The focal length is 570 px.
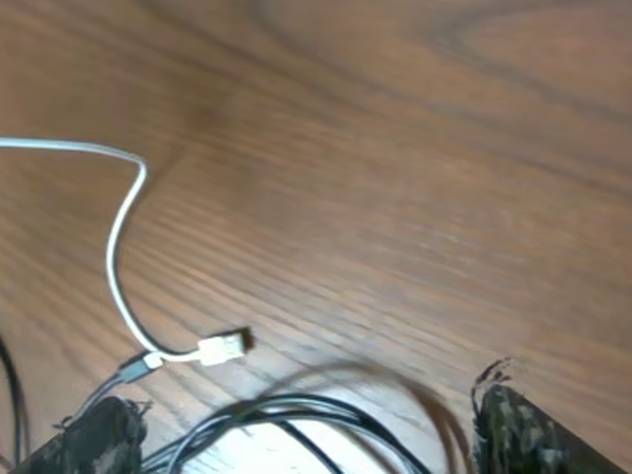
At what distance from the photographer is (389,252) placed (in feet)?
0.924

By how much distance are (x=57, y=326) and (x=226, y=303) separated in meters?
0.124

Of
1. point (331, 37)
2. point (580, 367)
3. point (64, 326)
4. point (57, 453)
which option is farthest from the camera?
point (64, 326)

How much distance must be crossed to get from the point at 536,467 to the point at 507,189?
20.6 centimetres

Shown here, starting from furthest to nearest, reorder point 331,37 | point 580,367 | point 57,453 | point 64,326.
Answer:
point 64,326, point 331,37, point 580,367, point 57,453

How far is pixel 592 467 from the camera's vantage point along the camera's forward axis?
68mm

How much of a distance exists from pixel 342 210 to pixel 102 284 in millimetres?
158

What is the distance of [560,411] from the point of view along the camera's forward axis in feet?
0.833

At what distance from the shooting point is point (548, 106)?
25.8 cm

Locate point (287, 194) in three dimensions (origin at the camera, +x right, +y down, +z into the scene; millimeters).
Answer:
(-15, -22, 301)

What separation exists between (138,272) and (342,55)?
6.66 inches

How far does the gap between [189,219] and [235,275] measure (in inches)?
1.70

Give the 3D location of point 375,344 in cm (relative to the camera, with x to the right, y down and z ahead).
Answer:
(2.9, 5.3, 28.3)

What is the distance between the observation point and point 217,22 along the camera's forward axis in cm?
31.7

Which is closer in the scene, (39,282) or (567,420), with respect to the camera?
(567,420)

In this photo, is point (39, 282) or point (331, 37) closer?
point (331, 37)

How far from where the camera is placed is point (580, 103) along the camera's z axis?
25.3cm

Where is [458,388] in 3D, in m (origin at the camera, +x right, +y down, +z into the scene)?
(0.066, 0.071, 0.269)

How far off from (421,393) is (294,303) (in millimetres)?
77

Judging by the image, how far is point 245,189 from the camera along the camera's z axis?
31.0cm

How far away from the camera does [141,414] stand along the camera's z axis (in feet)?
1.087

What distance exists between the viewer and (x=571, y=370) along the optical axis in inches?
9.95
